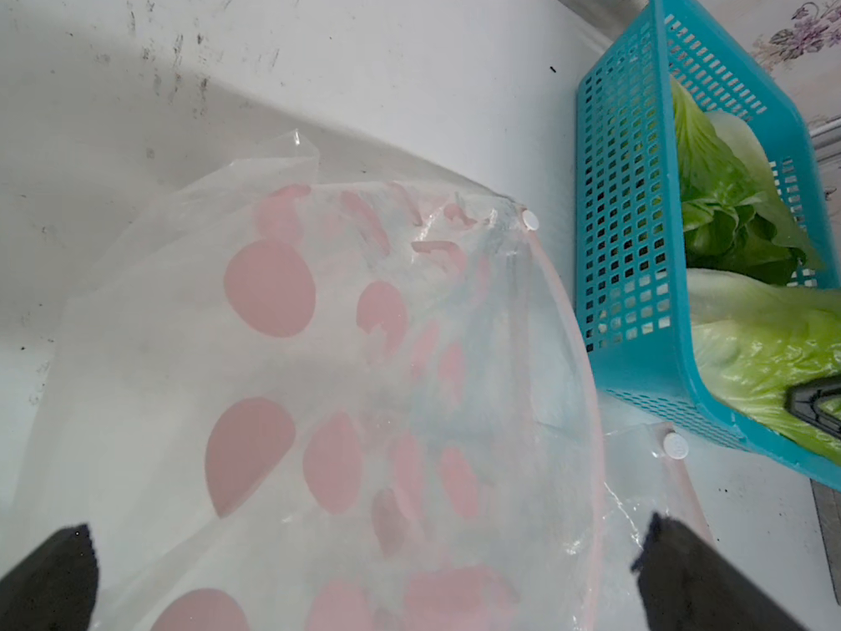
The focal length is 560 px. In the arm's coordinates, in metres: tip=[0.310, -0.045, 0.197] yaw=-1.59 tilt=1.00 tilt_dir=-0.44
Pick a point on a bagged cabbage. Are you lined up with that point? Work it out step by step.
Bagged cabbage: at (775, 337)
Going straight down, the gripper lands at: (139, 517)
Gap right in the image: about 0.369 m
Gap up in the image: about 0.096 m
Image right, in the arm's axes = (cos(yaw), sin(yaw)) = (cos(-1.59), sin(-1.59)) = (-0.019, -1.000)
Image up, in the arm's axes = (-sin(yaw), cos(yaw)) = (1.000, -0.019)
Move = gap right * image right + gap up * image up = 0.369 * (-0.019, -1.000) + 0.096 * (1.000, -0.019) = (0.089, -0.371) m
Goal = tip + move = (0.310, -0.045) + (0.089, -0.371) = (0.399, -0.416) m
Length of the move = sqrt(0.089^2 + (-0.371)^2) = 0.382 m
Lined up (within 0.02 m)? 0.382 >= 0.02, so no
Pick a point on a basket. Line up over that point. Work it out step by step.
Basket: at (630, 114)
Going straight down, the gripper lands at: (139, 517)
Gap right in the image: about 0.325 m
Gap up in the image: about 0.271 m
Image right, in the arm's axes = (cos(yaw), sin(yaw)) = (cos(-1.59), sin(-1.59)) = (-0.019, -1.000)
Image up, in the arm's axes = (-sin(yaw), cos(yaw)) = (1.000, -0.019)
Move = gap right * image right + gap up * image up = 0.325 * (-0.019, -1.000) + 0.271 * (1.000, -0.019) = (0.265, -0.330) m
Goal = tip + move = (0.310, -0.045) + (0.265, -0.330) = (0.575, -0.375) m
Length of the move = sqrt(0.265^2 + (-0.330)^2) = 0.423 m
Lined up before moving (within 0.02 m)? 0.423 >= 0.02, so no
